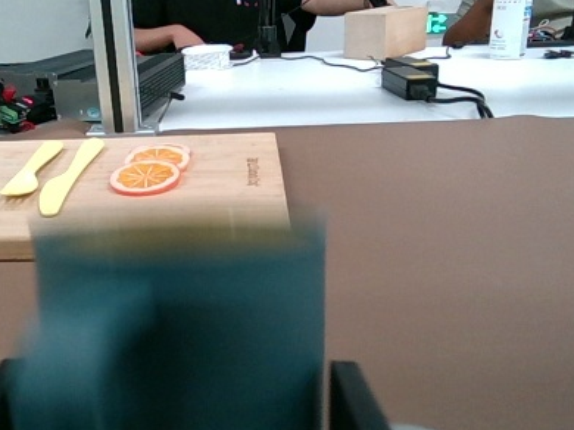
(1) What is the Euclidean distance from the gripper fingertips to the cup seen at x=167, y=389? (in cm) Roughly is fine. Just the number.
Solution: 5
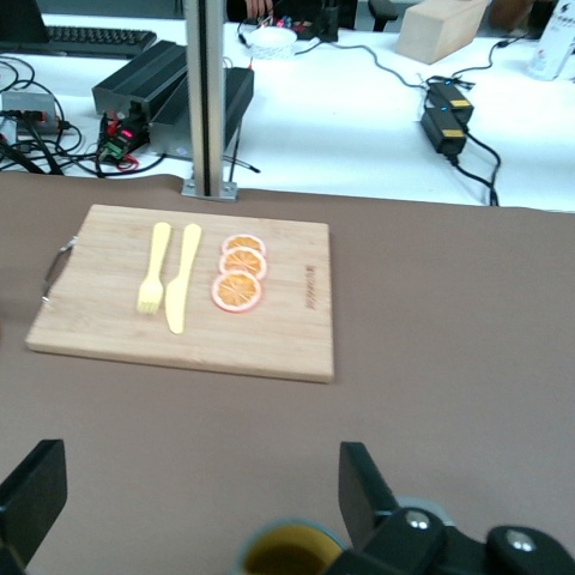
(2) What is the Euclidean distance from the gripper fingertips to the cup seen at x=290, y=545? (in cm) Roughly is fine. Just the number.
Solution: 18
